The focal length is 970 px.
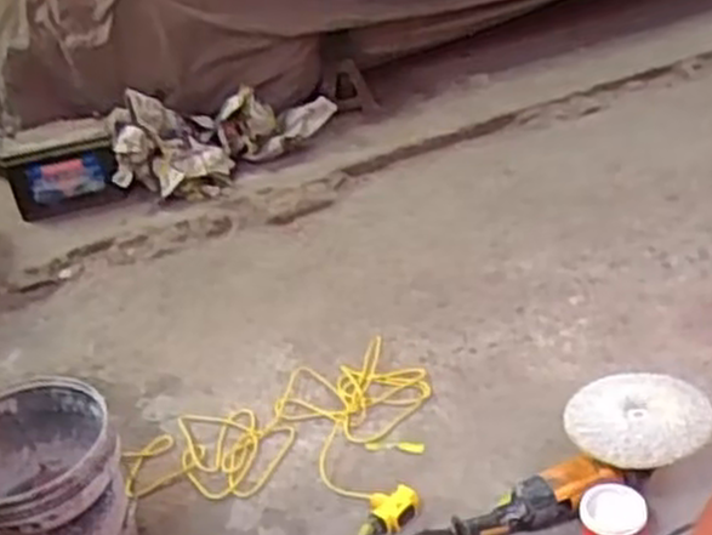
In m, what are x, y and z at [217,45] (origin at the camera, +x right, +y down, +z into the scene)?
(-0.370, -0.593, 2.617)

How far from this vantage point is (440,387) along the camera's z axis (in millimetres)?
2025

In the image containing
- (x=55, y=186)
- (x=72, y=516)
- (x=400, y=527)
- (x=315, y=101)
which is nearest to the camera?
(x=72, y=516)

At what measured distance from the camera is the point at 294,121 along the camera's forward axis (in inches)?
107.53

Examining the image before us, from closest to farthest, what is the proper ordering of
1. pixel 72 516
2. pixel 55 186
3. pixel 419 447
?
1. pixel 72 516
2. pixel 419 447
3. pixel 55 186

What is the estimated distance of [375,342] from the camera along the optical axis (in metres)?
2.062

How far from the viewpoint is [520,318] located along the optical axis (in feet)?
7.128

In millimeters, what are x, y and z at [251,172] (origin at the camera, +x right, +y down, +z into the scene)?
(-288, -260, 2683)

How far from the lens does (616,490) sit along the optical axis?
5.324 ft

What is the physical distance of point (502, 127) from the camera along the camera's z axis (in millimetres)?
2853

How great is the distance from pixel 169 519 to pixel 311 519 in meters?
0.266

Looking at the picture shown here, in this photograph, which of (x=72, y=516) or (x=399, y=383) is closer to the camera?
(x=72, y=516)

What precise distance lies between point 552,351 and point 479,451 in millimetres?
334

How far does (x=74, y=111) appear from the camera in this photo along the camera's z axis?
2.641m

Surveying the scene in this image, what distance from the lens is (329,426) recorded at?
1.931 m

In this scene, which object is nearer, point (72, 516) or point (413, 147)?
point (72, 516)

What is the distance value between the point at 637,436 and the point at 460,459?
35.4 cm

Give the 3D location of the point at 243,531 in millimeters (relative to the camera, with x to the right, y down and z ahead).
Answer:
(-203, 476, 1726)

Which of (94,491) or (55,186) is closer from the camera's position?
(94,491)

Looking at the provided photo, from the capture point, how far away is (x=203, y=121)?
104.43 inches

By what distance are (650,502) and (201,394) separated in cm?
90.6

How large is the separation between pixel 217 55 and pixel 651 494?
1640 millimetres

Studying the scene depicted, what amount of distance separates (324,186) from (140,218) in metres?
0.512
